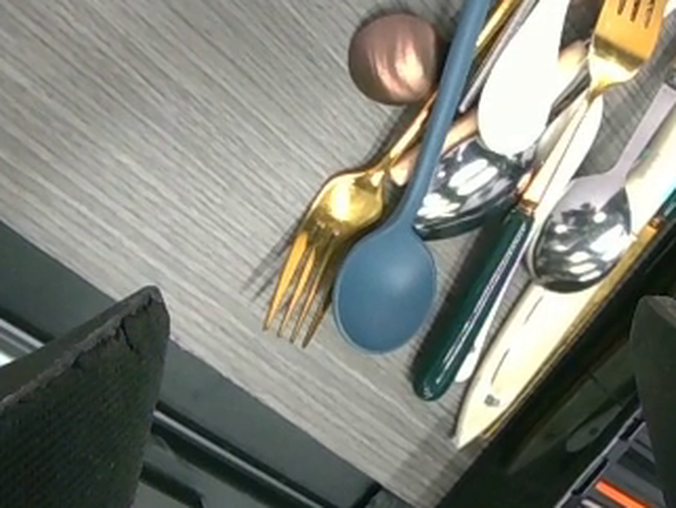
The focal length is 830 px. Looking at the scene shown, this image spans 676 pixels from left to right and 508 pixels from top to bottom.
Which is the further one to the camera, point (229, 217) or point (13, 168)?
point (229, 217)

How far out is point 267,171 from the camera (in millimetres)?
266

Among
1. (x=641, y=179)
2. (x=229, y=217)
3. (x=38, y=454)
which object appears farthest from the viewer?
(x=641, y=179)

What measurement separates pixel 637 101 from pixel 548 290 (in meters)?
0.079

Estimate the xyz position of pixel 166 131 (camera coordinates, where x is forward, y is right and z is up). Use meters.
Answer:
(0.251, -0.051, 0.037)

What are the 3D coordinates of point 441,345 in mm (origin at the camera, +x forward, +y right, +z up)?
(306, 39, -34)

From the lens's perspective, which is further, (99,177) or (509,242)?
(509,242)

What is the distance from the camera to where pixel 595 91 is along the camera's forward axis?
272 millimetres

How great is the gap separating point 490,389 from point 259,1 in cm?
17.6

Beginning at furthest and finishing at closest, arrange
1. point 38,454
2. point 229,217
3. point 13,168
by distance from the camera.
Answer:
point 229,217
point 13,168
point 38,454

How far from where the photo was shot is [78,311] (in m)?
0.284

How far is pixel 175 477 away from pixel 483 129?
0.165m

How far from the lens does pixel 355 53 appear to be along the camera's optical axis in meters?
0.255

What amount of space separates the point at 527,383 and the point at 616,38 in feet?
0.470

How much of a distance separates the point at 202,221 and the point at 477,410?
13.8 centimetres

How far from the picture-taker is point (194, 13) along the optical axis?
0.238 m

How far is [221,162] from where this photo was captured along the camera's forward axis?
0.853 feet

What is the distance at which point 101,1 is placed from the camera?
23.0 cm

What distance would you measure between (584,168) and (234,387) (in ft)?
0.508

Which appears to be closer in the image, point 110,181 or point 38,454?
point 38,454

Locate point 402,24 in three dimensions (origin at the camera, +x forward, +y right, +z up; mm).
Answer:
(251, 20, 71)

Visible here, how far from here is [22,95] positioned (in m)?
0.235

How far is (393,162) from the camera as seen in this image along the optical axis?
27.2cm
